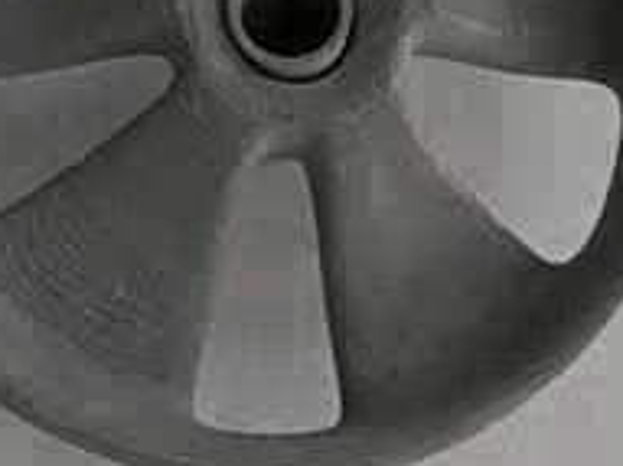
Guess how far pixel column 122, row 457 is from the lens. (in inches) 7.8 inches.
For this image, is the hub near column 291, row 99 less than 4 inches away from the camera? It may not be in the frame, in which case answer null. No.
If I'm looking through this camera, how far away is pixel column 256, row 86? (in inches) 8.5 inches.
